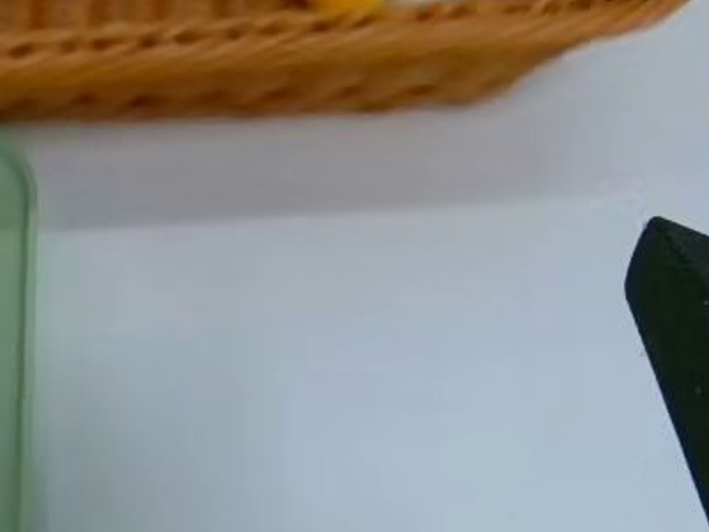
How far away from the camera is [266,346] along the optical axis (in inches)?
15.49

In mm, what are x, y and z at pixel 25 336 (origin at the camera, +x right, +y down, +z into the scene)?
(-112, 24, 382)

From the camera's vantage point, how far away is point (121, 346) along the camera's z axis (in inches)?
15.29

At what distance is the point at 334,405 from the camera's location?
15.22 inches

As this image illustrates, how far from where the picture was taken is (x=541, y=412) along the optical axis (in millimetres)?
392

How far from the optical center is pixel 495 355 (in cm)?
40.0

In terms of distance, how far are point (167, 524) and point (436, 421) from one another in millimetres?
94

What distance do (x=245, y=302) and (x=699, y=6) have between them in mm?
209

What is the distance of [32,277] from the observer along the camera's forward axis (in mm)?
392

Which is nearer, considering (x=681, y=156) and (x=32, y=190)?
(x=32, y=190)

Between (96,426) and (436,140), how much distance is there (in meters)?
0.162

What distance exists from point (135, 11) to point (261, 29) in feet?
0.374

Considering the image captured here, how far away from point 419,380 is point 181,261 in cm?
9.1

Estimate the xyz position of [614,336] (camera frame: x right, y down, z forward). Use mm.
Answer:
(82, 24, 408)

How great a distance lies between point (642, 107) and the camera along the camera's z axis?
17.71 inches

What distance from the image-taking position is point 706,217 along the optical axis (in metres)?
0.432

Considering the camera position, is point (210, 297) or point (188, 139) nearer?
point (210, 297)

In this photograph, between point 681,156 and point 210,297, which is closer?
point 210,297

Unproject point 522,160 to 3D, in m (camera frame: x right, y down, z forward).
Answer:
(0.056, -0.037, 0.435)

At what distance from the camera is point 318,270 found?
16.07 inches
